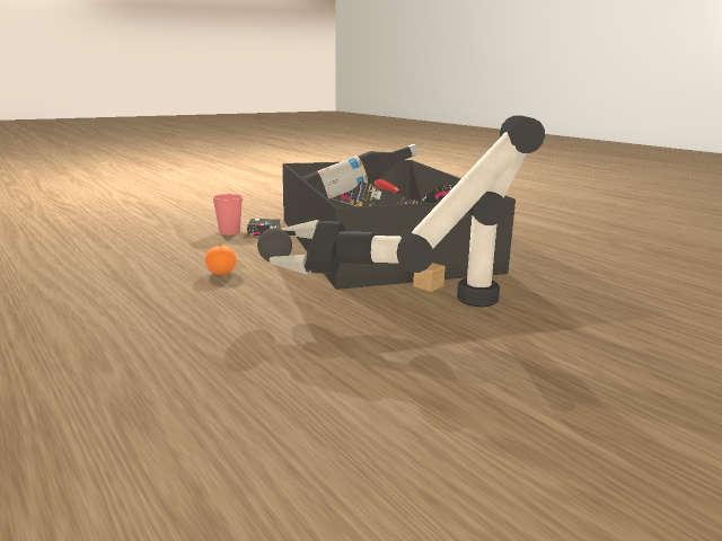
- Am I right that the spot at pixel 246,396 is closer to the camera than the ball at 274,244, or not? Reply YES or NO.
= YES.
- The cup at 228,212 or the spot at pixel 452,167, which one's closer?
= cup at 228,212
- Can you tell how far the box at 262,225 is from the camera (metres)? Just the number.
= 1.58
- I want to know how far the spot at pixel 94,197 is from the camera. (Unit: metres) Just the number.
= 2.01
